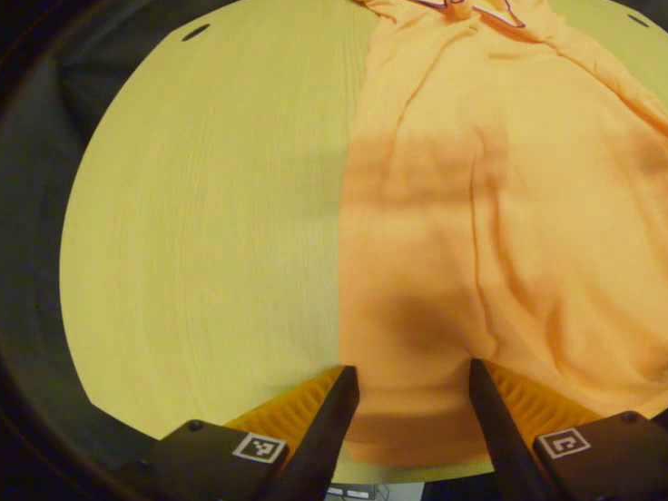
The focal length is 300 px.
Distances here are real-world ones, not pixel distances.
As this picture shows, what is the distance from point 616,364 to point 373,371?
0.15 meters

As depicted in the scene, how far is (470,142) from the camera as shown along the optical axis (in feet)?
0.48

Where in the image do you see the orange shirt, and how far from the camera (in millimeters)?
(520, 211), 130 millimeters

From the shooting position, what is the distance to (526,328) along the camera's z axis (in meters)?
0.12

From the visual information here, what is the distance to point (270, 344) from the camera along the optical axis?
0.16 meters

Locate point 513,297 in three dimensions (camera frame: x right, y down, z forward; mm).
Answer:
(90, 28, 126)

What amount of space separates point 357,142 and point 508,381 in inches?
6.73

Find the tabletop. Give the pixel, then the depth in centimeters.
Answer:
(211, 211), 18.8 centimeters

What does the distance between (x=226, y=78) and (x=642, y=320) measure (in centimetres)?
41.0

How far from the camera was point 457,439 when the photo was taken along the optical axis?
4.76 inches

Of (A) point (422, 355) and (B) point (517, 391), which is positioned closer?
(B) point (517, 391)

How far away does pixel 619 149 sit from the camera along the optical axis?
0.12 metres

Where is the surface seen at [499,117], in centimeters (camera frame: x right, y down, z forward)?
(10.0, -9.8, 14.5)

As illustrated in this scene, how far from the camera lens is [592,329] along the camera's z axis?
0.11 meters

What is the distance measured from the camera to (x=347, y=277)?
6.04 inches

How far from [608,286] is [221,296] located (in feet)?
0.76

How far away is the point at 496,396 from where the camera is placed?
9.3 cm

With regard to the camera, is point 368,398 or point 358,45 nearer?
point 368,398

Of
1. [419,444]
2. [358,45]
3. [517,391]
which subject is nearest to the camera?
[517,391]
